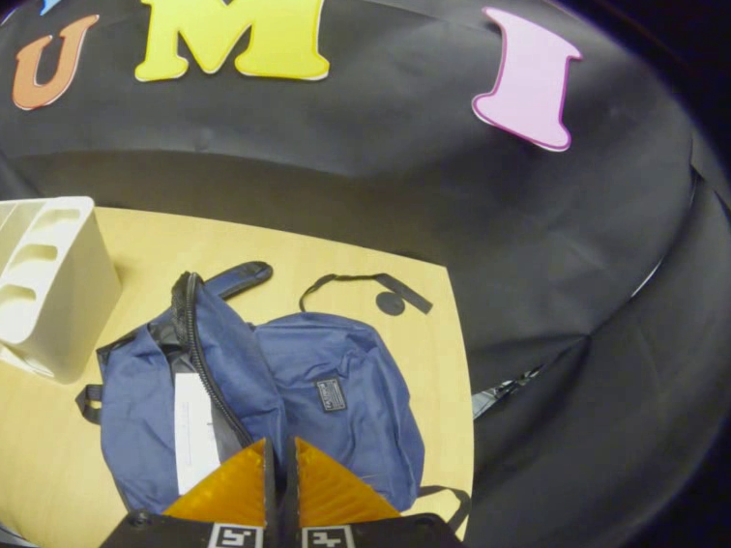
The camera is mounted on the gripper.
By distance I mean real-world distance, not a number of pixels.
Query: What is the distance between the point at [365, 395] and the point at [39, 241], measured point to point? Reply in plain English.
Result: The actual distance between the point at [365, 395] and the point at [39, 241] is close to 20.3 inches.
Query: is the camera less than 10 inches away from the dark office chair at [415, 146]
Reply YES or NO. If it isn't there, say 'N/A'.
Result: N/A
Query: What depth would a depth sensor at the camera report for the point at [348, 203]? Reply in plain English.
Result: The point at [348, 203] appears at a camera distance of 22.9 inches.
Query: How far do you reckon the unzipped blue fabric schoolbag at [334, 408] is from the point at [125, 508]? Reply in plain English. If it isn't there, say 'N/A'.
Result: Measured point to point, the unzipped blue fabric schoolbag at [334, 408] and the point at [125, 508] are 12.4 inches apart.
